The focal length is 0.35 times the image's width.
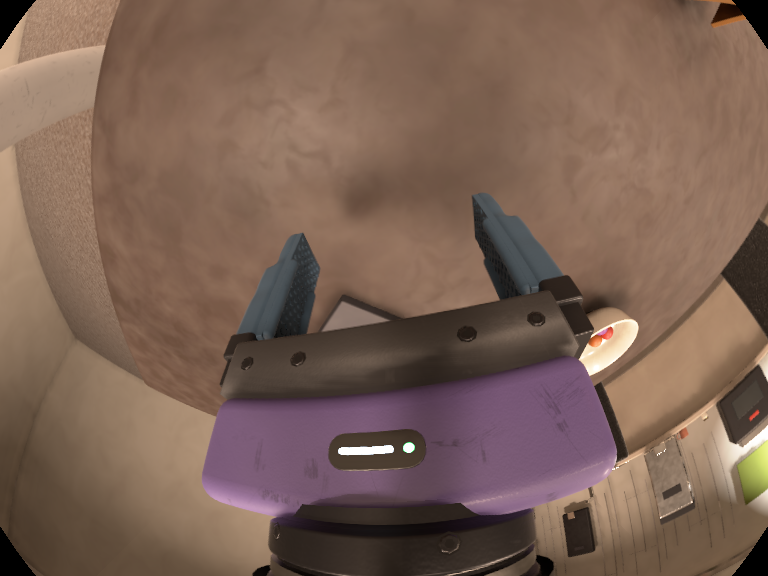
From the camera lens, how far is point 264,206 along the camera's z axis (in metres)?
0.200

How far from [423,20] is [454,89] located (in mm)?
53

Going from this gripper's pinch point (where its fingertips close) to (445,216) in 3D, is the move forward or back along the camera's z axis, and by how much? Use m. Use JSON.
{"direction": "forward", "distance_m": 0.058}

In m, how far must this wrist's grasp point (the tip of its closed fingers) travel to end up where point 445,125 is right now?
0.090

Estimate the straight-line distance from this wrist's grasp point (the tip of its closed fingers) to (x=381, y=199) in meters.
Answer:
0.061

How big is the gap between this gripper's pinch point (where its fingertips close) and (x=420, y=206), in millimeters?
67

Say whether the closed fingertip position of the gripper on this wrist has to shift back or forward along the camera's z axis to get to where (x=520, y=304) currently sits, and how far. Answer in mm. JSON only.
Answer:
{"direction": "back", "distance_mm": 88}

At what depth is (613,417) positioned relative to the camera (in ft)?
2.836

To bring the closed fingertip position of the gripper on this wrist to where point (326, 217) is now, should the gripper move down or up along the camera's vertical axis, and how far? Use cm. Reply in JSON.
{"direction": "up", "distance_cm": 2.5}

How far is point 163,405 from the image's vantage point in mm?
2213

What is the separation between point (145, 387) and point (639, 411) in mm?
5235

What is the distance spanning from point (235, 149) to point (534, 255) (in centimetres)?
20.5

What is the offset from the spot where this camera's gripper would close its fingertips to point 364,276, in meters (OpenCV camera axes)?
(-0.021, 0.020, 0.099)

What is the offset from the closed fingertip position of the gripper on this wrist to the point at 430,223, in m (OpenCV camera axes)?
(0.034, -0.021, 0.063)

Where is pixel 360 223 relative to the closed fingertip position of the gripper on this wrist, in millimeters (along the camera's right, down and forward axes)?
(-22, -21, 63)

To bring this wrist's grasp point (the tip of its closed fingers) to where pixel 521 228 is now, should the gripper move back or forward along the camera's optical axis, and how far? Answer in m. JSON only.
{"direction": "back", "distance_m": 0.049}

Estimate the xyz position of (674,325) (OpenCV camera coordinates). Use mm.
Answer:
(2738, 353, 1492)

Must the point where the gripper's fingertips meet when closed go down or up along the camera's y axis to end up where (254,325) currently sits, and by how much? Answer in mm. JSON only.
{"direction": "down", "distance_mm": 45}

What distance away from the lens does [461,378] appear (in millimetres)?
55

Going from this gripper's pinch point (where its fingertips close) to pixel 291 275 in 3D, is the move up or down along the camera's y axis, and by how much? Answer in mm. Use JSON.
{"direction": "down", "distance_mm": 25}
